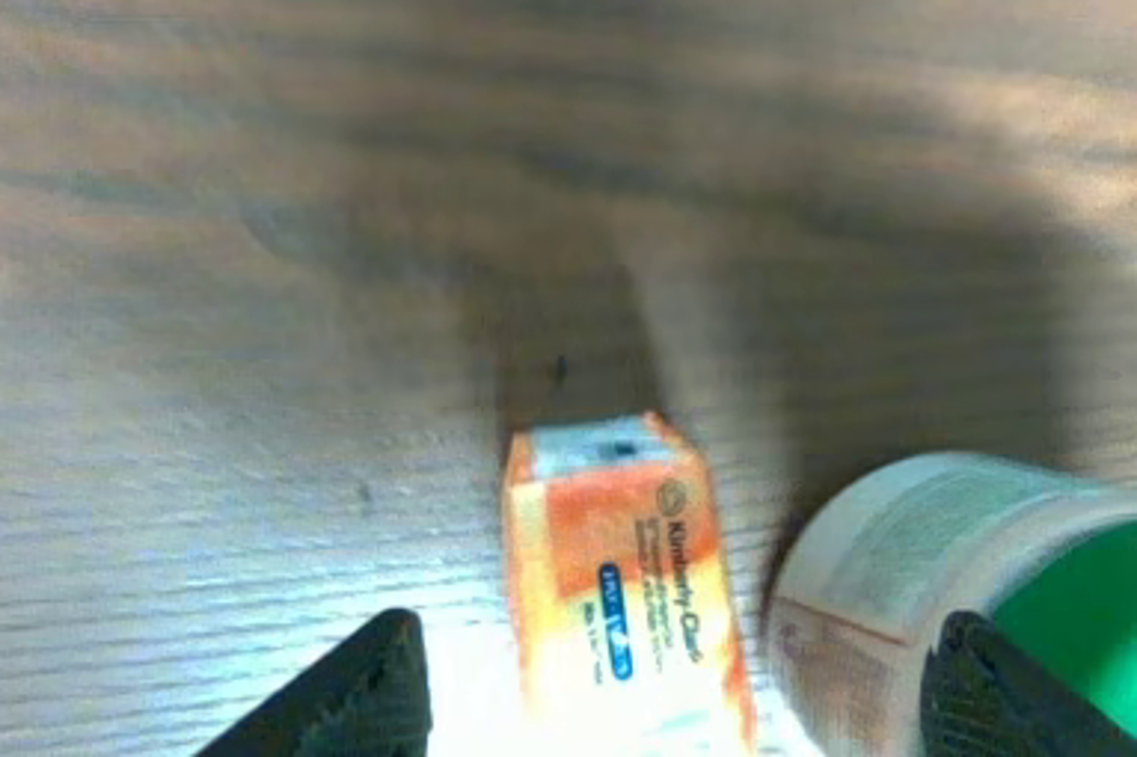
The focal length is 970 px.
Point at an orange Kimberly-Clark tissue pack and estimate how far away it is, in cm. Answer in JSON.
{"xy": [633, 663], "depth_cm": 11.8}
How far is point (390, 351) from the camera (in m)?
0.16
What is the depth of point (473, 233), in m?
0.17
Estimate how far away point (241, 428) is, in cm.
15.7
